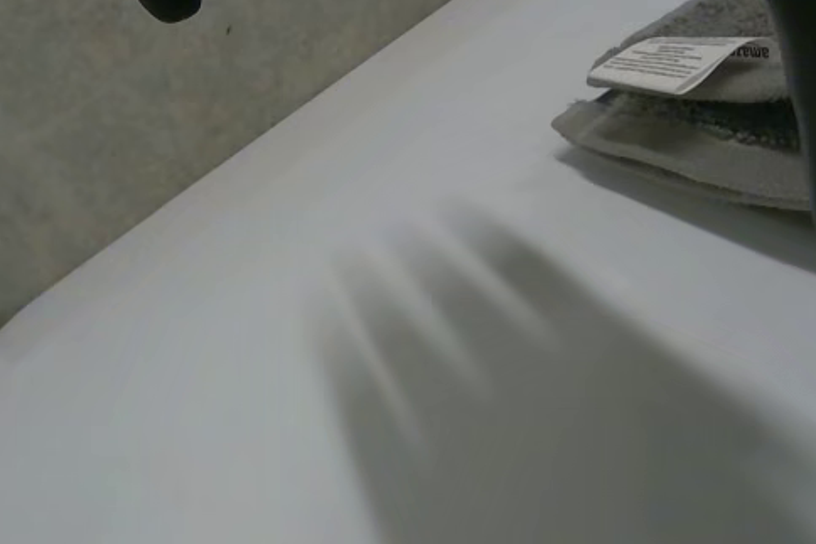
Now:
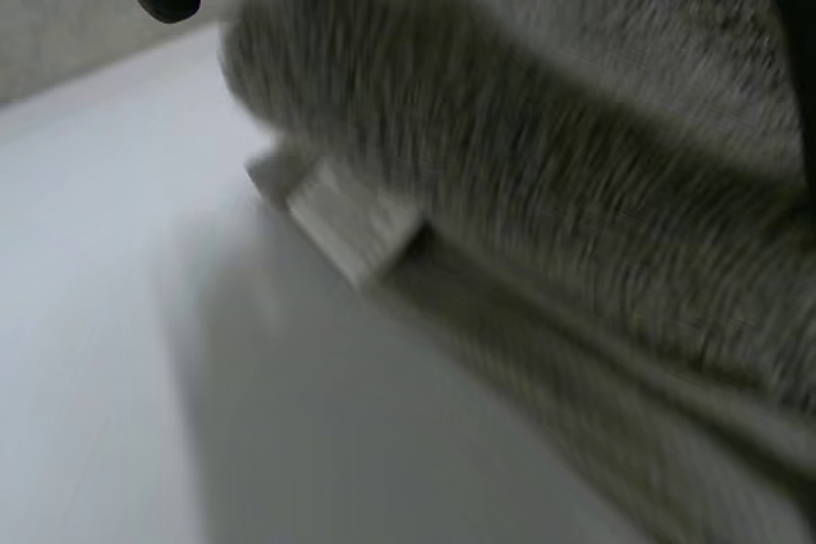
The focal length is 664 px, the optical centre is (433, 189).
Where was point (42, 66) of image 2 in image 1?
[283, 94]
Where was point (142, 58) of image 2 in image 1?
[362, 70]
